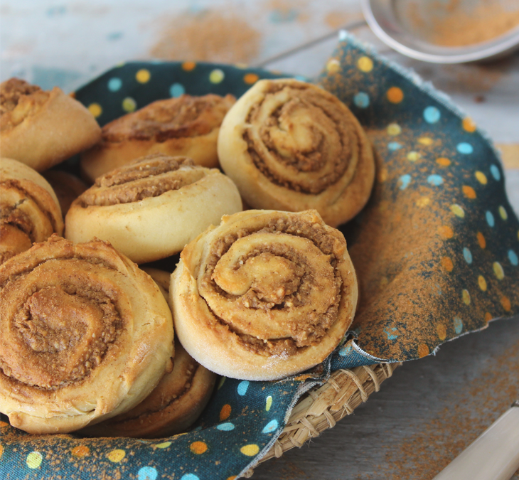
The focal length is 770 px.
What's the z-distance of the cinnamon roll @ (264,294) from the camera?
30.8 cm.
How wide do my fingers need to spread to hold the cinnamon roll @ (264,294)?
7.5 cm.
